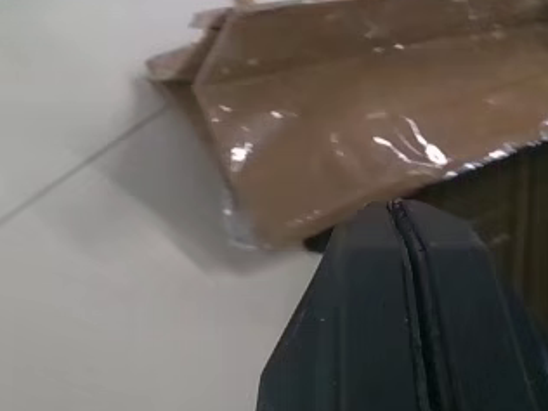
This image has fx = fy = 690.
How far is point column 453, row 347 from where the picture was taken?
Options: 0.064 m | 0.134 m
0.064 m
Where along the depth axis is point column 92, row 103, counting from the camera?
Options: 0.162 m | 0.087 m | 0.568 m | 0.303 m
0.303 m
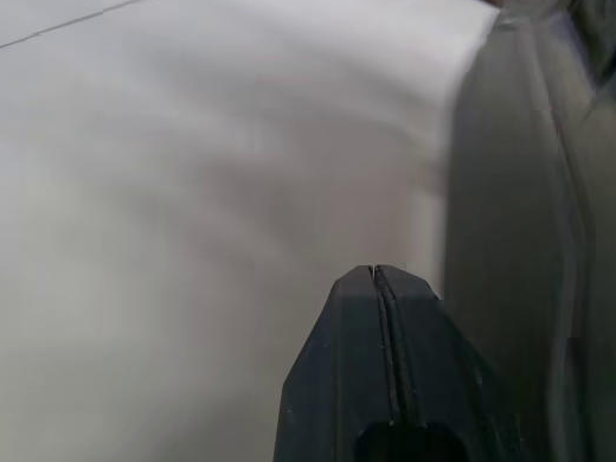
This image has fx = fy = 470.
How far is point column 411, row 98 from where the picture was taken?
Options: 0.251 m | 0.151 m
0.251 m
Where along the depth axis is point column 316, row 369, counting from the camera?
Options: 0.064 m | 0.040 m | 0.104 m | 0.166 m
0.064 m
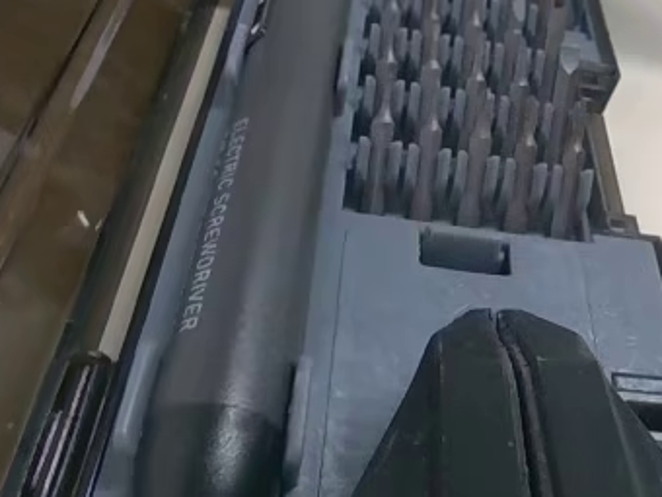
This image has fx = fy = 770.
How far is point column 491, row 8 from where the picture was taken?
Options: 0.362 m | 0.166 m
0.166 m
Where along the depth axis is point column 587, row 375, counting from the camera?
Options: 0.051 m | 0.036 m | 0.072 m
0.072 m
